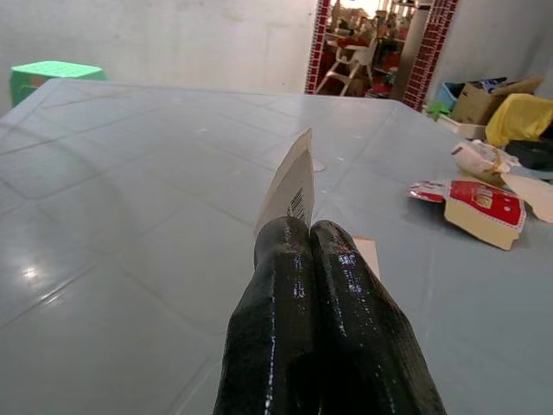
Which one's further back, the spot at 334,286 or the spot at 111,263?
The spot at 111,263.
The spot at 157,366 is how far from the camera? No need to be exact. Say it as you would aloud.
Eight inches.
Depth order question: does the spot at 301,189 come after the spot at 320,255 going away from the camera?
Yes.
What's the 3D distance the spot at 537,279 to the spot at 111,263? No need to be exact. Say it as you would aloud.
Fourteen inches.
